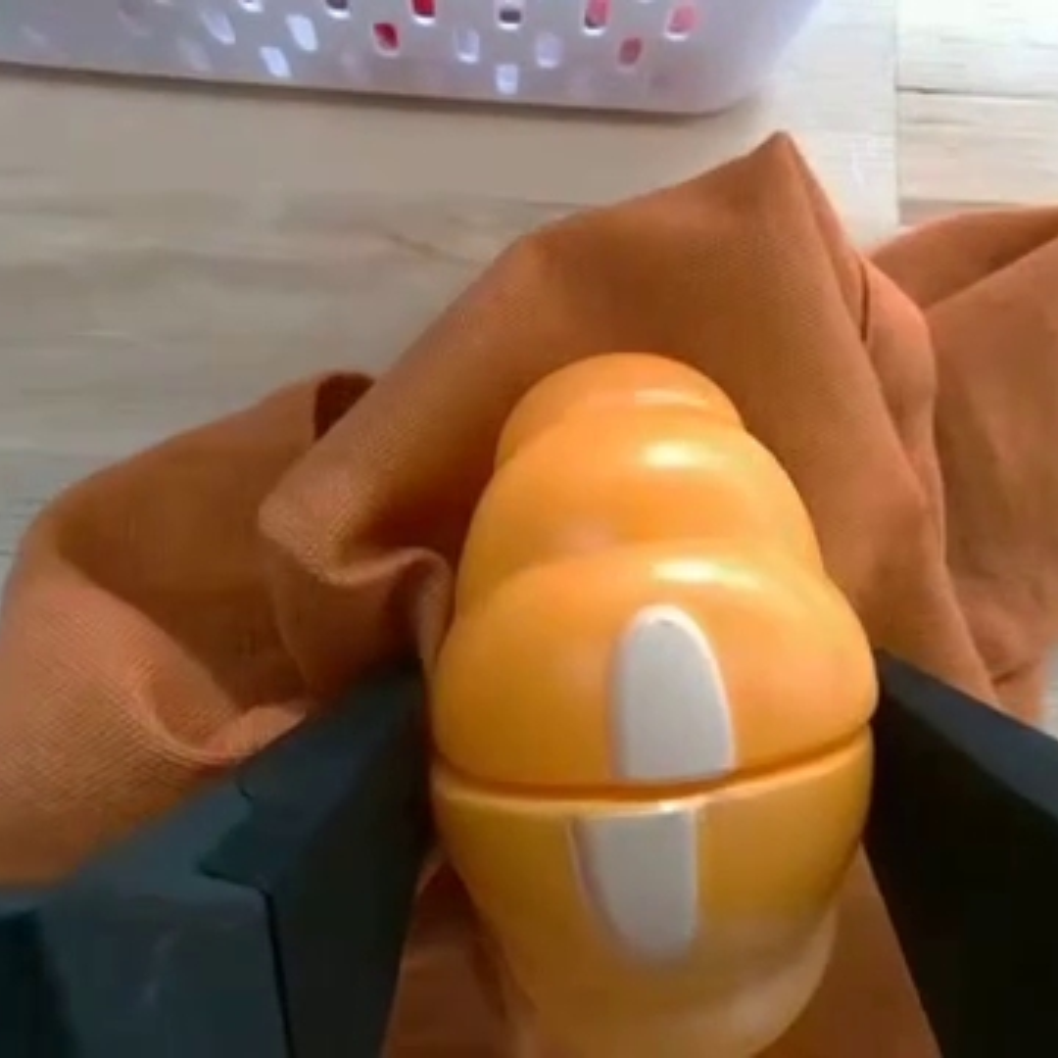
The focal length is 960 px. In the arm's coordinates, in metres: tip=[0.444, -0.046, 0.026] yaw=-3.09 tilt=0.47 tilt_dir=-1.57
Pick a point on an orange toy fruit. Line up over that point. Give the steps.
Orange toy fruit: pixel (650, 706)
Where the gripper would land: (654, 691)
Error right in the image ~ -0.004 m
Error up in the image ~ 0.001 m
Image right, in the arm's axes = (cos(yaw), sin(yaw)) = (cos(-3.09), sin(-3.09)) = (-0.999, -0.052)
Image up, in the arm's axes = (-sin(yaw), cos(yaw)) = (0.052, -0.999)
Move = error right * image right + error up * image up = -0.004 * (-0.999, -0.052) + 0.001 * (0.052, -0.999) = (0.004, -0.001) m
Goal = tip + move = (0.444, -0.046) + (0.004, -0.001) = (0.448, -0.047) m
Length of the move = sqrt(0.004**2 + (-0.001)**2) = 0.004 m
Already lined up (within 0.02 m)? 0.004 < 0.02, so yes
